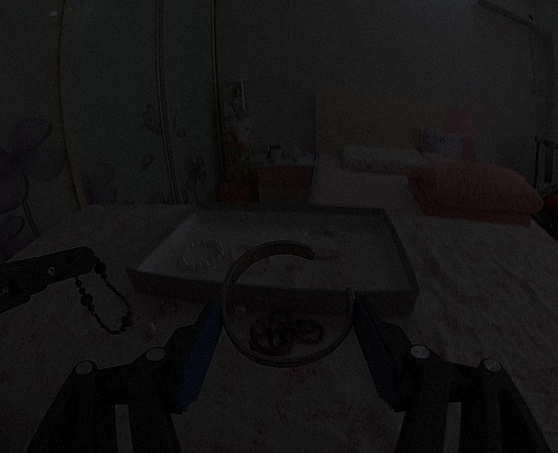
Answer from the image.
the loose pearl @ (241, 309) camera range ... 247 mm
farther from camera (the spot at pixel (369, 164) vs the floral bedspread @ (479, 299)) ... the spot at pixel (369, 164)
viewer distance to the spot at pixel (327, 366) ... 192 mm
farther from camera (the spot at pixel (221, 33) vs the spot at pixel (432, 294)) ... the spot at pixel (221, 33)
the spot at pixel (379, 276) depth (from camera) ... 293 mm
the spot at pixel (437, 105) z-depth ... 1807 mm
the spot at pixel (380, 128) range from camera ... 2000 mm
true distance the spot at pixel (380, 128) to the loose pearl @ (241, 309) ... 2167 mm
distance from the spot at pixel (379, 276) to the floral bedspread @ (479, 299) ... 133 mm
